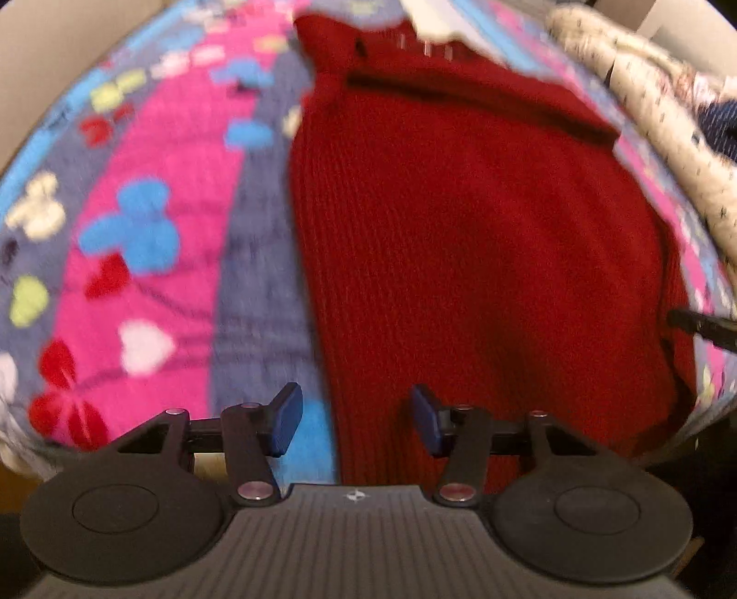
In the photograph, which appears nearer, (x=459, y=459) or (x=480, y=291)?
(x=459, y=459)

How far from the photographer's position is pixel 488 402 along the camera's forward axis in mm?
168

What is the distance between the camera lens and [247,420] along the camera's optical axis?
0.087m

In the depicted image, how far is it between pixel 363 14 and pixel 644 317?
0.621 meters

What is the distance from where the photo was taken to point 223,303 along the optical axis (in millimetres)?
165

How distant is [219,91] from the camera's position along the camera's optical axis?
0.243 metres

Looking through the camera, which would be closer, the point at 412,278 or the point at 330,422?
the point at 330,422

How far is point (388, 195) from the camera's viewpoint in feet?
0.689

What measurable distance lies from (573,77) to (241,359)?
1063 millimetres

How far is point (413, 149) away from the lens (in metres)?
0.236

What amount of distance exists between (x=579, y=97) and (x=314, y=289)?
1.744 ft

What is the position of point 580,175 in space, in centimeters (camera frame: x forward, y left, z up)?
(29.0, -23.7, 14.0)

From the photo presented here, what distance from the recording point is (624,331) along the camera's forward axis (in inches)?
8.11

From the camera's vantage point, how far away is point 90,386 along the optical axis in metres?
0.130

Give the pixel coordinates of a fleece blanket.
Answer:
(152, 184)

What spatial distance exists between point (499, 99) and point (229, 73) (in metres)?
0.281

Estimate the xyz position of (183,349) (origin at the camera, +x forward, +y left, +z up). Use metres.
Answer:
(0.151, 0.086, -0.021)

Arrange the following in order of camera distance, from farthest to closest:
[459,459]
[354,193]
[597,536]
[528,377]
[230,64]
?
[230,64] > [354,193] > [528,377] > [459,459] > [597,536]
